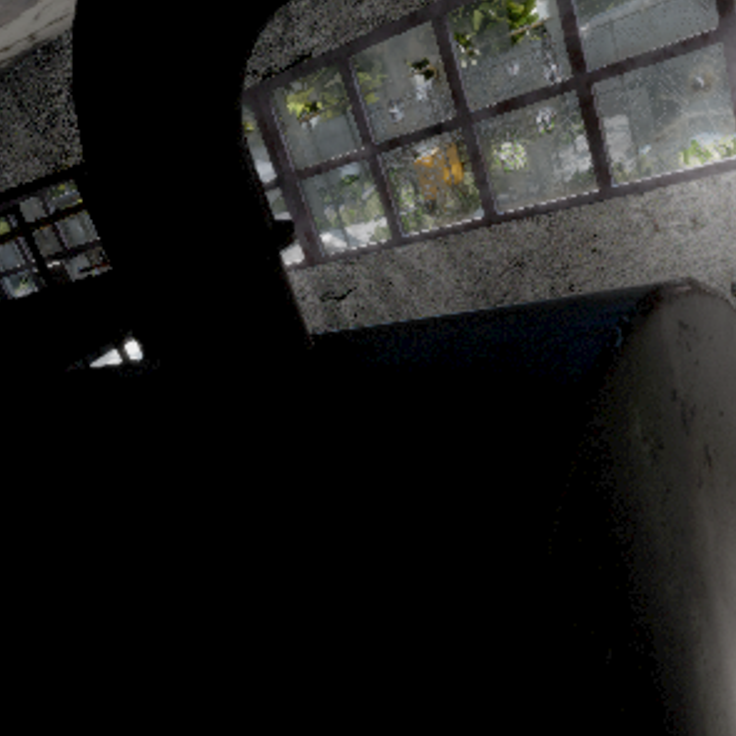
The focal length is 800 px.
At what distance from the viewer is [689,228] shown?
8824mm

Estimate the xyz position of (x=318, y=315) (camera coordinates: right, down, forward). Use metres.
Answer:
(-0.82, -0.73, 11.70)

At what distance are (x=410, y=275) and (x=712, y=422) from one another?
787 centimetres

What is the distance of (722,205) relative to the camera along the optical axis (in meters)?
8.60

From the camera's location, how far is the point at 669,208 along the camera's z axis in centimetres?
883

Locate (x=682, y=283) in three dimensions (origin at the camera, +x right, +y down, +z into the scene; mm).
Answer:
(986, -262, 2816)

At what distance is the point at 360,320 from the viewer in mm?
11362

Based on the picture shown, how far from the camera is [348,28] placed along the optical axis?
31.6ft

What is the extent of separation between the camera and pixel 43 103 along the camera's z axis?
41.4 ft

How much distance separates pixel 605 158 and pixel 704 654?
710 centimetres

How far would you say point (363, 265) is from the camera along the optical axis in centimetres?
1095

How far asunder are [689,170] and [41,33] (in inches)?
344

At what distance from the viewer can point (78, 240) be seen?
210 ft

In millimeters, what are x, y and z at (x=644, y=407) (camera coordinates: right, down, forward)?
(750, 123, 2393)

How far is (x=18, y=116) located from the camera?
1303cm
